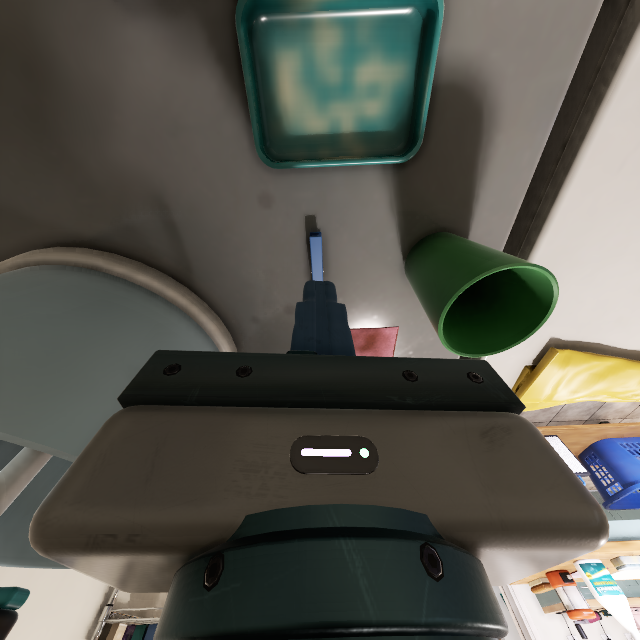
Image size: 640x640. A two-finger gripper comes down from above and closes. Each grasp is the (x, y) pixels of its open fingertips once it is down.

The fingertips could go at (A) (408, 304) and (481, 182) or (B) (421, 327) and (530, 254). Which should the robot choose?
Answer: B

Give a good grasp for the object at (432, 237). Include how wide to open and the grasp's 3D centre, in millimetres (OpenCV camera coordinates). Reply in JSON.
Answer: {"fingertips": [[425, 331], [527, 247]], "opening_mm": 90, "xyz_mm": [118, -20, 185]}

